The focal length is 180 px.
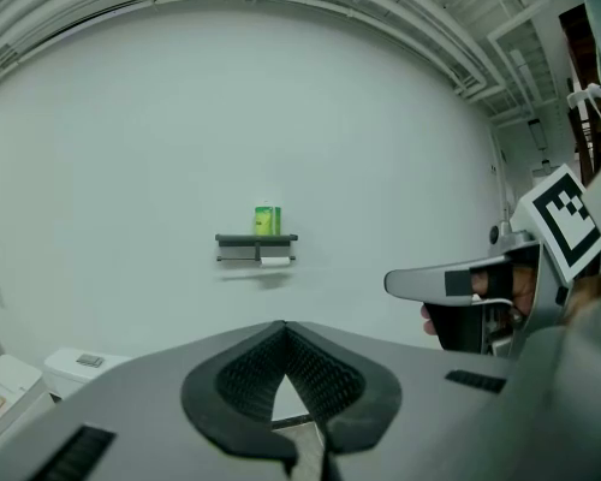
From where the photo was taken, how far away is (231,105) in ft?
2.078

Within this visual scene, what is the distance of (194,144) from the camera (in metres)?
0.599

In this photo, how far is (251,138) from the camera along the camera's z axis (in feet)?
2.202

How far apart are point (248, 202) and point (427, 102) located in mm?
1518

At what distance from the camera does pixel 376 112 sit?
869mm

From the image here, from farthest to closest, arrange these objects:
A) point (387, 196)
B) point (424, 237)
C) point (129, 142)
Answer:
point (424, 237) → point (387, 196) → point (129, 142)

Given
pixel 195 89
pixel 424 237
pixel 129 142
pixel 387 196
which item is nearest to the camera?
pixel 129 142

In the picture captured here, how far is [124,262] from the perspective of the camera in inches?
20.92

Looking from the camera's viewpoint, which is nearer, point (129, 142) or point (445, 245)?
point (129, 142)

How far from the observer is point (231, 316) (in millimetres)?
679

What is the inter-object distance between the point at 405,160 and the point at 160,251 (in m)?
1.307

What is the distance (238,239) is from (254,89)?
0.685 meters

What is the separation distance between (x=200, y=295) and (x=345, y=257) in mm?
645

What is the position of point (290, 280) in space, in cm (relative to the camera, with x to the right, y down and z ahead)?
(-4.2, 17.0, 75.0)

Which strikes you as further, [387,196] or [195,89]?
[387,196]

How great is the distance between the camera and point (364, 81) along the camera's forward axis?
846 mm

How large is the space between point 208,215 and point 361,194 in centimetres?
68.6

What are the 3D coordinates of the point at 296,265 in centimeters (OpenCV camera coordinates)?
(-1.7, 10.4, 75.6)

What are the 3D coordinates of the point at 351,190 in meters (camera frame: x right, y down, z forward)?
(0.241, -0.233, 0.824)

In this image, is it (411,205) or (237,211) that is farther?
(411,205)

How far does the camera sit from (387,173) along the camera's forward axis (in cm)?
89.2

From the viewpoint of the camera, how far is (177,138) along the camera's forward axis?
57.4 centimetres

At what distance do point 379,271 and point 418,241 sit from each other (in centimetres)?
34.8
